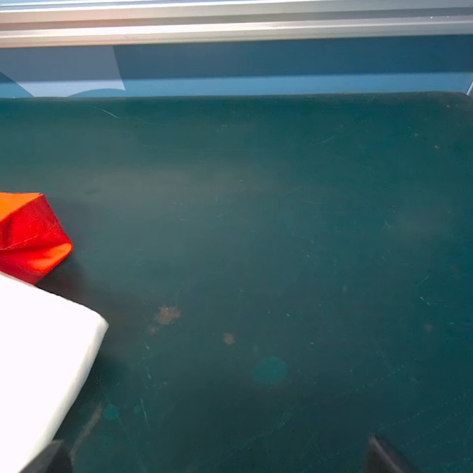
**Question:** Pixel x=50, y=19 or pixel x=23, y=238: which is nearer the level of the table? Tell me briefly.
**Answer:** It's pixel x=23, y=238.

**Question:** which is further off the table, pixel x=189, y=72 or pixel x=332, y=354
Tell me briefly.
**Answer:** Pixel x=189, y=72 is higher.

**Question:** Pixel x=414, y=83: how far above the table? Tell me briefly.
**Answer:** It's 1.8 cm up.

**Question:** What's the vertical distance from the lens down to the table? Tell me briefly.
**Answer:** The camera is at 18.0 cm.

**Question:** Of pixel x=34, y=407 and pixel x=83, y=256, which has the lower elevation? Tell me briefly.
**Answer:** It's pixel x=83, y=256.

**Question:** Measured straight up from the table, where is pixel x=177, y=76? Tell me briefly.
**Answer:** It's 2.6 cm up.

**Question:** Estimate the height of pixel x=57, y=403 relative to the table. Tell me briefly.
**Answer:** Its height is 2.3 cm.

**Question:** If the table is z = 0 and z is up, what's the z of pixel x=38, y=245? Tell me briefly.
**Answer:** Its height is 2.7 cm.

